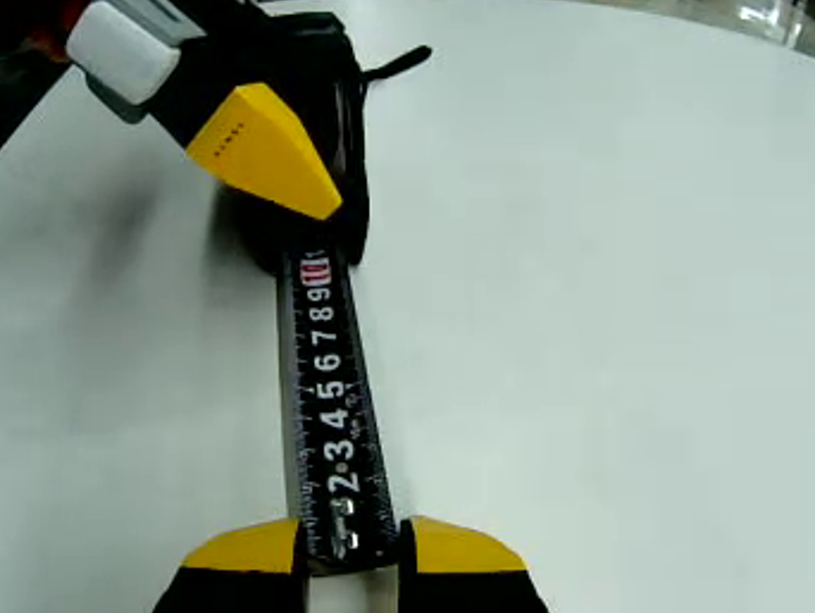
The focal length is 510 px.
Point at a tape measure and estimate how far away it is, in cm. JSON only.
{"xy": [341, 504], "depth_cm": 11.3}
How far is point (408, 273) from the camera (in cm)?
19.7
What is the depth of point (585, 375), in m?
0.161
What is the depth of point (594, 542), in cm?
12.0
